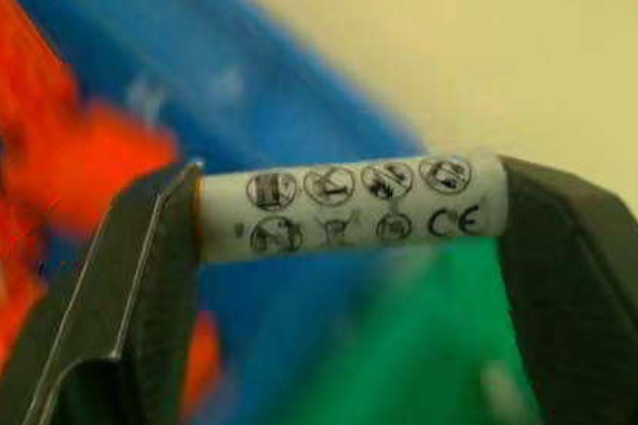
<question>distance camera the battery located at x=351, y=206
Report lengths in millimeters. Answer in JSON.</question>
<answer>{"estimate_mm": 89}</answer>
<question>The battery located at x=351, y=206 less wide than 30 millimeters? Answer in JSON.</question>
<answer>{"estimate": true}</answer>
